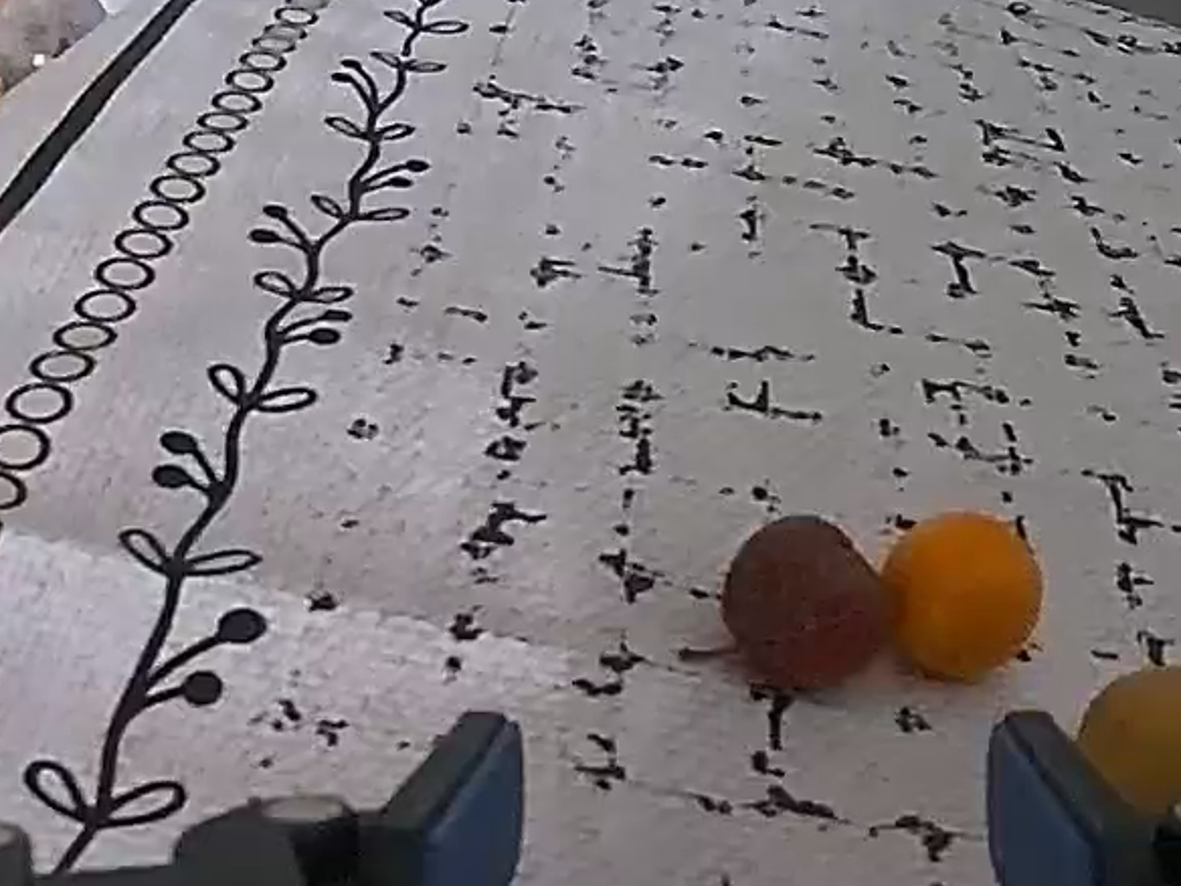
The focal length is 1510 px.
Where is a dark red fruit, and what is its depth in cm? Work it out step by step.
Position in the image: (805, 611)
Endpoints: (747, 543), (856, 672)
Size in the image = sqrt((856 - 747)**2 + (672 - 543)**2) = 169 px
True size ~ 2.4 cm
Distance from the camera = focal length * true size / size in the image = 1510 * 2.4 / 169 = 21.4 cm
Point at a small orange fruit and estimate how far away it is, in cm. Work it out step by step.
Position in the image: (963, 585)
Endpoints: (947, 514), (984, 676)
Size in the image = sqrt((984 - 947)**2 + (676 - 514)**2) = 166 px
True size ~ 2.5 cm
Distance from the camera = focal length * true size / size in the image = 1510 * 2.5 / 166 = 22.7 cm
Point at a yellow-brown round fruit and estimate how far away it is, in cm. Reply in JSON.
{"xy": [1165, 739], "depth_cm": 19.8}
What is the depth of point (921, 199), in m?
0.36
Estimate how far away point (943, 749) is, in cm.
21.6
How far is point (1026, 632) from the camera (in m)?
0.23
